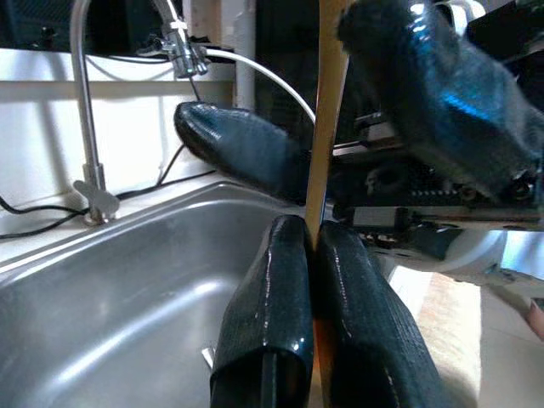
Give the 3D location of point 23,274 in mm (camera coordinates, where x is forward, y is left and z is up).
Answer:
(398, 289, -80)

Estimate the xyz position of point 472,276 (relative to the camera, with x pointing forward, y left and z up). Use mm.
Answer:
(190, -109, -40)

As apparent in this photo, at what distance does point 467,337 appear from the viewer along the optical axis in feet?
1.121

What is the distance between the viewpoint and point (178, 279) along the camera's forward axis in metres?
0.615

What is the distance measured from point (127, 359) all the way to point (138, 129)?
1.214 feet

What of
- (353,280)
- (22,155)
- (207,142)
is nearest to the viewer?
(353,280)

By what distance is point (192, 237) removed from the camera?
62.0 cm

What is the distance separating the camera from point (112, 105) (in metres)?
0.544

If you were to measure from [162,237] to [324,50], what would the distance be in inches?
20.96

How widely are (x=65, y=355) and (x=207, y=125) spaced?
48.1cm

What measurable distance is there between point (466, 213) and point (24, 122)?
0.525 meters

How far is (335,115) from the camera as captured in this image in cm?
8.6

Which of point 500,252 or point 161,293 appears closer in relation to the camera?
point 500,252

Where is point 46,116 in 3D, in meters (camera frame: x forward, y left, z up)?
(0.468, 0.310, 0.120)

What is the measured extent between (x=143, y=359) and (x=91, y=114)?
13.99 inches

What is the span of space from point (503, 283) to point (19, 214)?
55.2cm

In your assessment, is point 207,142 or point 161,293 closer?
point 207,142

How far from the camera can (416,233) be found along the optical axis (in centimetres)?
13.2

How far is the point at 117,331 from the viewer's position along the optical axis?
520 millimetres

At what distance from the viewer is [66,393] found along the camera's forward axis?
43.6 cm

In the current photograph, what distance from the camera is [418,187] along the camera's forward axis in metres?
0.126

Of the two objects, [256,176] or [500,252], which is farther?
[500,252]

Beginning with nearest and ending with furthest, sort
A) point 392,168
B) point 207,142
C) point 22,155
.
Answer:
point 207,142, point 392,168, point 22,155
